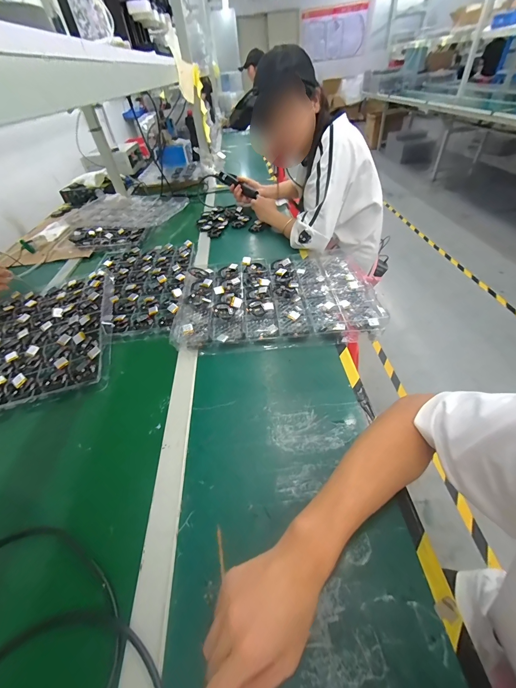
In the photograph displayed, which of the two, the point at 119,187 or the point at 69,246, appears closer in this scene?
the point at 69,246

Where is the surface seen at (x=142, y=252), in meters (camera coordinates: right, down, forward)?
(-0.387, -0.307, 0.944)

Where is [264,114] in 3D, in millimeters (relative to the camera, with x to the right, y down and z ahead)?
(20, -686, 838)

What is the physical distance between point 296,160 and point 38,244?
3.223ft

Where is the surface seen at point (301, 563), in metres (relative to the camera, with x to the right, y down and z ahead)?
(0.043, 0.221, 0.282)

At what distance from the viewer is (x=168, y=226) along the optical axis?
1.32 meters

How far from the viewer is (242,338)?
57.2cm

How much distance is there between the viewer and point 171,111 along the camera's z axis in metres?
1.69

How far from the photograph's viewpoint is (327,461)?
15.79 inches

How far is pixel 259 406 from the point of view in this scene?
1.573ft

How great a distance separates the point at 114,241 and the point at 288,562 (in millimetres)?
1099

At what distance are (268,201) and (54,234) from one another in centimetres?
87.4

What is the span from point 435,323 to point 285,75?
151.8 centimetres

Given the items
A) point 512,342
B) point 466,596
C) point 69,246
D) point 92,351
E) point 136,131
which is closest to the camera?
point 466,596

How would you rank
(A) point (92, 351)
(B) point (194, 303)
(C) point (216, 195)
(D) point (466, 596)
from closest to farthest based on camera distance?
(D) point (466, 596), (A) point (92, 351), (B) point (194, 303), (C) point (216, 195)

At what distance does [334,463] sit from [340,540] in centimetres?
11.2

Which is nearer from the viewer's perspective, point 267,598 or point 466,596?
point 267,598

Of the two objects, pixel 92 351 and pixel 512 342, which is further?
pixel 512 342

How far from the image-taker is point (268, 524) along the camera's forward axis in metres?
0.35

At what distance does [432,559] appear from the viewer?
0.32 meters

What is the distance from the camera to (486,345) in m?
1.57

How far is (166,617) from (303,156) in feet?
3.58

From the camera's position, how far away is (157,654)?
28.0cm
